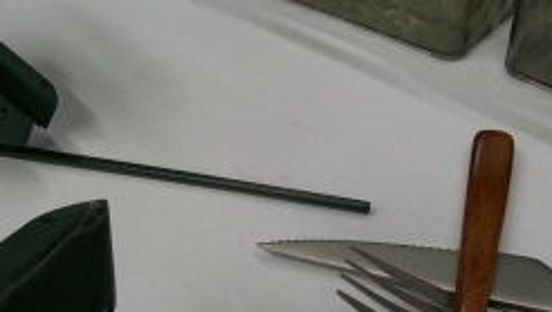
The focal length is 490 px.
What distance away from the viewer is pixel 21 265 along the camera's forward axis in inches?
2.57

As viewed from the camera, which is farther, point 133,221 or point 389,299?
point 133,221

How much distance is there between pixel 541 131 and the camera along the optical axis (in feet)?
0.65

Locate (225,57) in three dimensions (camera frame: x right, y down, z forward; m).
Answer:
(-0.028, -0.056, 0.281)

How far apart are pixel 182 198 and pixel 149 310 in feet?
0.17

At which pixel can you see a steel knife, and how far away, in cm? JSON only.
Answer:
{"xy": [416, 265], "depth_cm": 16.2}

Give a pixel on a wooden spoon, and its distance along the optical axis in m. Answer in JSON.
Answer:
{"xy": [472, 281], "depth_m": 0.149}

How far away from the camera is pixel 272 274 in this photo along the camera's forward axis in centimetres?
17.3

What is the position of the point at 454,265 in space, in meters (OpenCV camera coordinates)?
(0.060, 0.037, 0.160)

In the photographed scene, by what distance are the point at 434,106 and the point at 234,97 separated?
98 mm

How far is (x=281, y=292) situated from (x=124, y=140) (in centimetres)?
12.2

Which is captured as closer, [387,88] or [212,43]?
[387,88]

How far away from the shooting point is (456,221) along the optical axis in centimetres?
17.3

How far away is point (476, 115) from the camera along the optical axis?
0.21m

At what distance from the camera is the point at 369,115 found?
22.3 cm

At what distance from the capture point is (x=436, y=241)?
6.66 inches

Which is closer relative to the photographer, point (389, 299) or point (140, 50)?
point (389, 299)

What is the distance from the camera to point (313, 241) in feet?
0.58

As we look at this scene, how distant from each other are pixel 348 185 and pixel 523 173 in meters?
0.07
